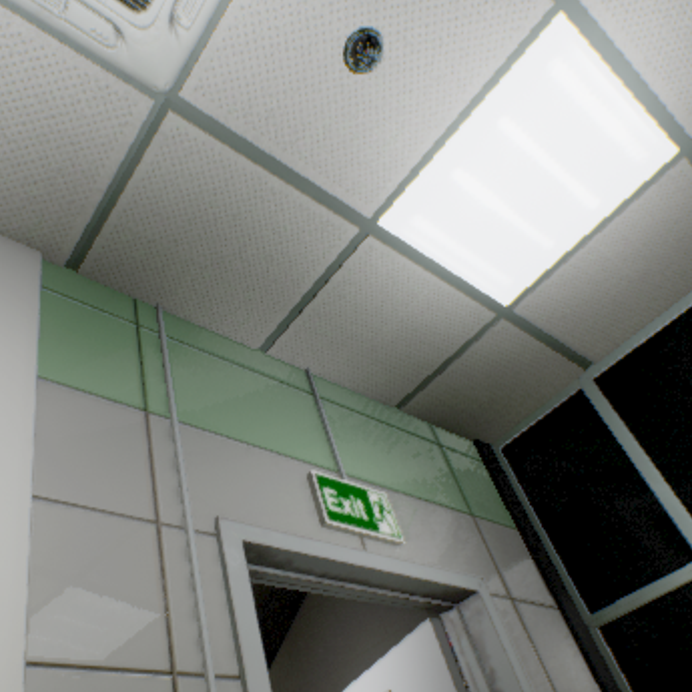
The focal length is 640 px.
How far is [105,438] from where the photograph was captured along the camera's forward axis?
6.82 ft

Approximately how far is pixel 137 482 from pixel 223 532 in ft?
1.12

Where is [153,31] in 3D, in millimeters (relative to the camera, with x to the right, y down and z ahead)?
(-617, -965, 2119)

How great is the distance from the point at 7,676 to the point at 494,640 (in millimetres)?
2184

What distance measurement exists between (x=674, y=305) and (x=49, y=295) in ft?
10.7

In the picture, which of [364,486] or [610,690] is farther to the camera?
[610,690]

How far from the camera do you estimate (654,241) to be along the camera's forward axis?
11.5 ft

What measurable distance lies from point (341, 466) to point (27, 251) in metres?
1.61

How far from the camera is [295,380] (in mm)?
3261

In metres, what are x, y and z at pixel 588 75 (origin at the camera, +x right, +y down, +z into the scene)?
(0.89, -0.99, 2.77)

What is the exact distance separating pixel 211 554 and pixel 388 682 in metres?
1.72

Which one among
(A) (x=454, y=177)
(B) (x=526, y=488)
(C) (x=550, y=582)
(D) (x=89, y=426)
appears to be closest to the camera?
(D) (x=89, y=426)

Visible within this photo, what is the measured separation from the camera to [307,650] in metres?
4.68

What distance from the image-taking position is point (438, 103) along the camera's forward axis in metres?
2.65

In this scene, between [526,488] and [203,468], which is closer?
[203,468]

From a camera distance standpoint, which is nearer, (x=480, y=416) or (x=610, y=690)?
(x=610, y=690)

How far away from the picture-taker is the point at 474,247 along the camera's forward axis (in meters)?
3.18

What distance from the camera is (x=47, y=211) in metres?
2.42

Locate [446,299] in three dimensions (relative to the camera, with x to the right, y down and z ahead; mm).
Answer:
(473, -200, 3348)

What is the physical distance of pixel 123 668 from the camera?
1528 mm

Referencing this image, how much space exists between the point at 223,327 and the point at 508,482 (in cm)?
214

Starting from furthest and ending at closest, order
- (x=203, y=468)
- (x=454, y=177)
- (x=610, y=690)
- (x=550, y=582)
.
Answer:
(x=550, y=582) → (x=610, y=690) → (x=454, y=177) → (x=203, y=468)

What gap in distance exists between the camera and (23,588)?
147 cm
